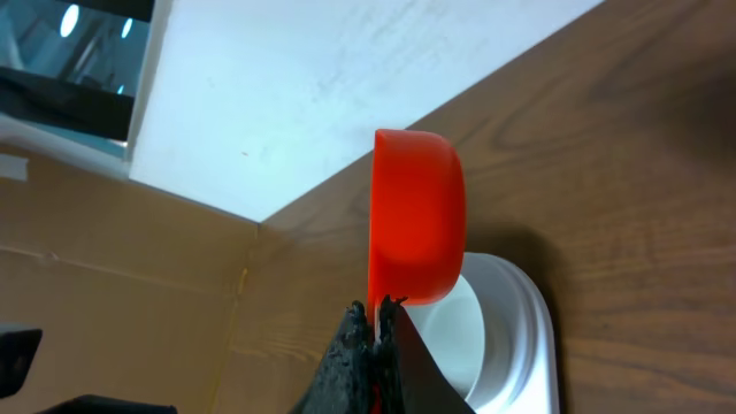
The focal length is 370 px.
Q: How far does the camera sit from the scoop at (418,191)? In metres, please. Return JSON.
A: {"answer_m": 0.104}
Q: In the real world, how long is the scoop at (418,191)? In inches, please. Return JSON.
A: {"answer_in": 2.0}
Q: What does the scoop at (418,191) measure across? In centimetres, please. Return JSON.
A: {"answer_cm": 2.7}
